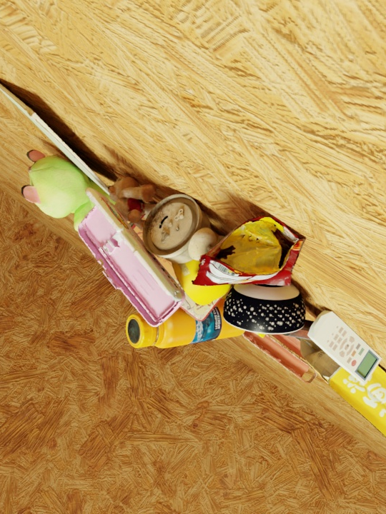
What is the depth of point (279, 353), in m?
1.326
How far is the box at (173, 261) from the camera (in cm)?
112.2
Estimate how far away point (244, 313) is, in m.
1.287
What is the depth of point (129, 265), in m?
0.909
